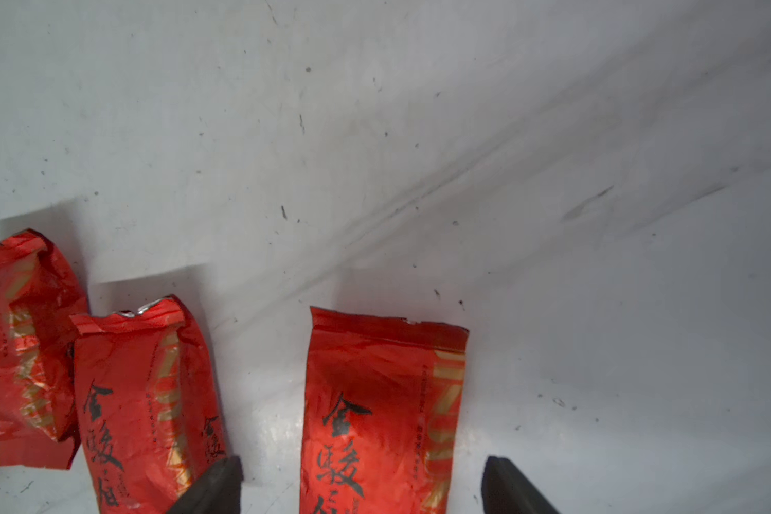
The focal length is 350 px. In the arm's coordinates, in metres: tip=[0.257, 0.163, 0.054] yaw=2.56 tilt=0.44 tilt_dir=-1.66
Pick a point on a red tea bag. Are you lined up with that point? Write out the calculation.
Red tea bag: at (383, 366)
Spot straight below the gripper: (375, 446)
Gap right in the picture ≈ 0.002 m
Gap up in the picture ≈ 0.024 m
Picture right, in the arm's axes = (cos(yaw), sin(yaw)) = (cos(2.56), sin(2.56)) = (-0.836, 0.549)
Picture up, in the arm's axes = (-sin(yaw), cos(yaw)) = (-0.549, -0.836)
Move = gap right * picture right + gap up * picture up = 0.002 * (-0.836, 0.549) + 0.024 * (-0.549, -0.836) = (-0.015, -0.019) m
Goal = tip + move = (0.257, 0.163) + (-0.015, -0.019) = (0.242, 0.144) m
Length of the move = sqrt((-0.015)^2 + (-0.019)^2) = 0.024 m
Lined up (within 0.02 m)? 0.024 >= 0.02, so no
